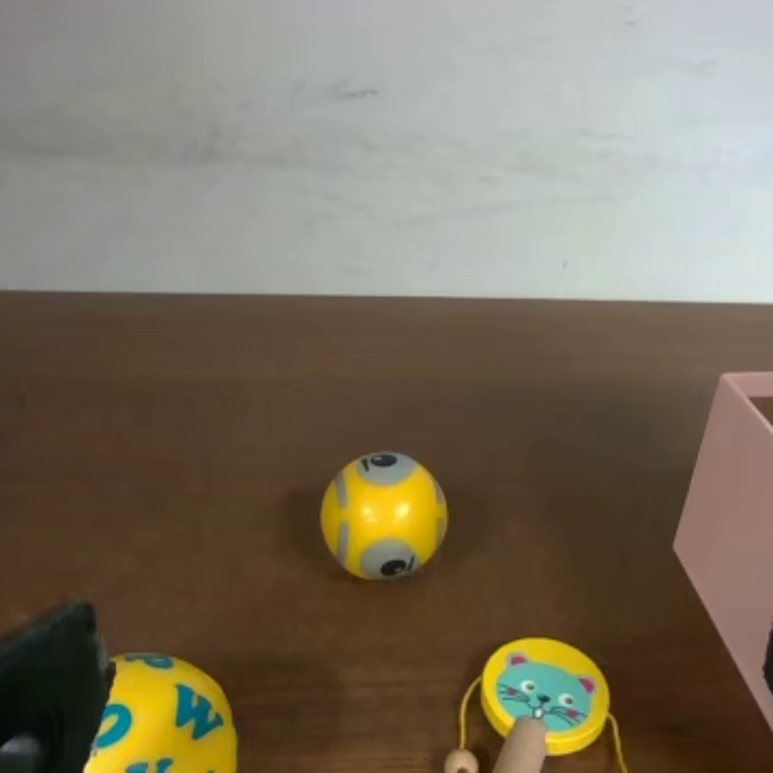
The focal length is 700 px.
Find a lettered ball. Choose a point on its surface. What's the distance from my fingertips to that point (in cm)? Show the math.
Where the fingertips would meet: at (437, 635), depth ~ 9.5 cm
Lettered ball: at (383, 514), depth ~ 30.5 cm
Forward = object depth - fingertip depth = 30.5 - 9.5 = 21.0 cm
Right of the fingertips ~ -2.6 cm
Down from the fingertips ~ 2.1 cm
Total distance = sqrt(forward**2 + right**2 + down**2) = sqrt(21.0**2 + (-2.6)**2 + 2.1**2) = 21.3 cm
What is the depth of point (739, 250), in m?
0.619
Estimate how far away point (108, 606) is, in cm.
31.0
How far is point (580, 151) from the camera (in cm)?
56.9
